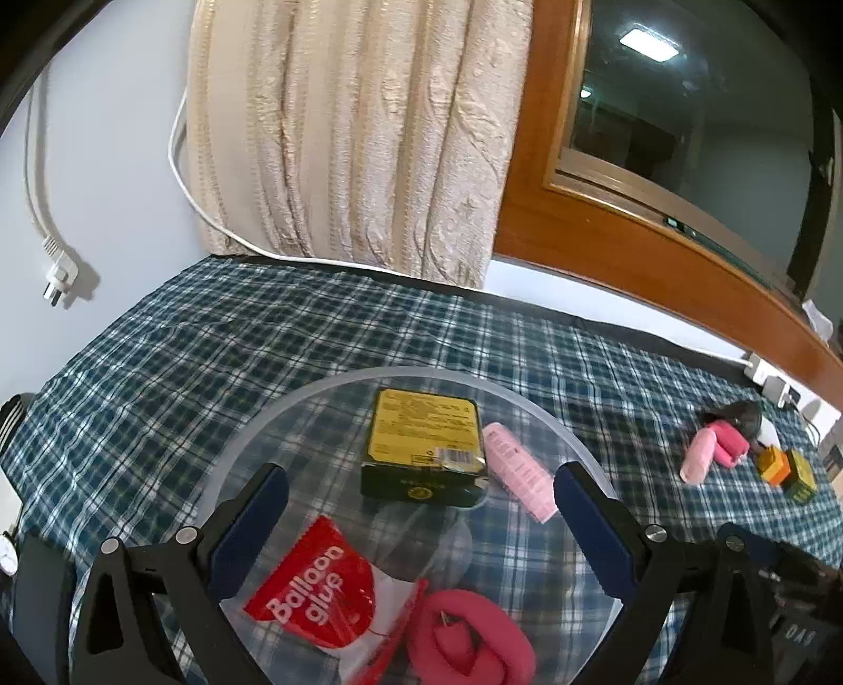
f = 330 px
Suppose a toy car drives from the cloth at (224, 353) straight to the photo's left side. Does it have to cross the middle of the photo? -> no
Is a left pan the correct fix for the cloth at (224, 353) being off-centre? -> yes
